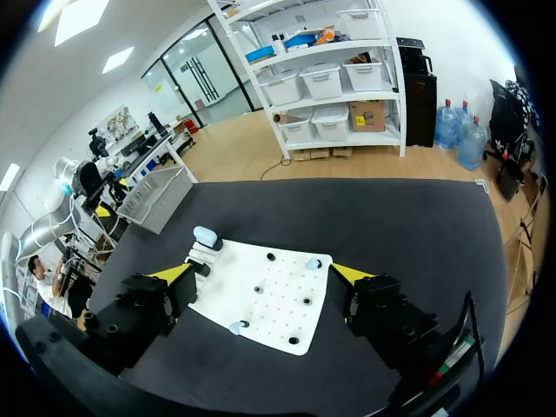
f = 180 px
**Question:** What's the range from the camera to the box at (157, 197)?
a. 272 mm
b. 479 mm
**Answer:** b

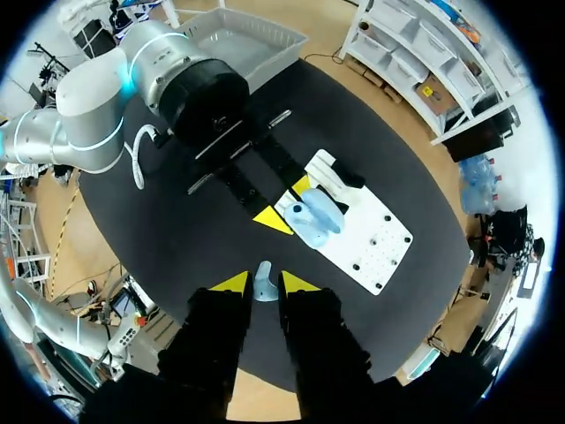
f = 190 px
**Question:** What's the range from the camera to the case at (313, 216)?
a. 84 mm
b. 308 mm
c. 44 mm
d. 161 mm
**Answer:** d

